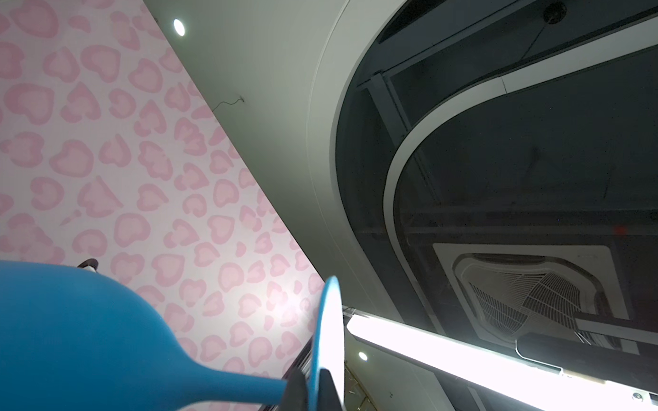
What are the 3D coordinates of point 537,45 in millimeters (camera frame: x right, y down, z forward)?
(1171, -848, 1875)

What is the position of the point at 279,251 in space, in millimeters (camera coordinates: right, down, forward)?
(-143, 123, 891)

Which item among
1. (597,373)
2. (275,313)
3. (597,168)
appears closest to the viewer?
(597,373)

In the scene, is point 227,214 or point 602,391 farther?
point 227,214

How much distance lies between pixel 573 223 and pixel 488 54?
1088mm

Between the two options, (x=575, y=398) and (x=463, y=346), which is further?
(x=463, y=346)

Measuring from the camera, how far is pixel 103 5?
639mm

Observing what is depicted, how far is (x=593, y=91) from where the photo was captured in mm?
1775

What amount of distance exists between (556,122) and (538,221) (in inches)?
23.37

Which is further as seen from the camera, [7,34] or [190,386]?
[7,34]

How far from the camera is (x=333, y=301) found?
122 mm

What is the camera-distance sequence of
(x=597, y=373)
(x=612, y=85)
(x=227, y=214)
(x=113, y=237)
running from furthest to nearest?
1. (x=612, y=85)
2. (x=227, y=214)
3. (x=113, y=237)
4. (x=597, y=373)

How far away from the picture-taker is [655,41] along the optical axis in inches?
43.65

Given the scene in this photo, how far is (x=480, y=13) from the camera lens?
161.1 centimetres

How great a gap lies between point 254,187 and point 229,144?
0.124m

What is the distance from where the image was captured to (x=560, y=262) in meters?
2.118

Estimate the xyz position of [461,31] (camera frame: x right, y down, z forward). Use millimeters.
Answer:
(690, -859, 1718)

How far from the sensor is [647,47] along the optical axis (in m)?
1.124

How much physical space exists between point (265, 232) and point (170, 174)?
0.279 metres

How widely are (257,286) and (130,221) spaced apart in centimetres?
34.2

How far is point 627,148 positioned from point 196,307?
2.302 m

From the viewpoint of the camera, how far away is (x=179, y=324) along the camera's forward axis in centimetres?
71.3

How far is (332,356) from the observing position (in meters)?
0.111
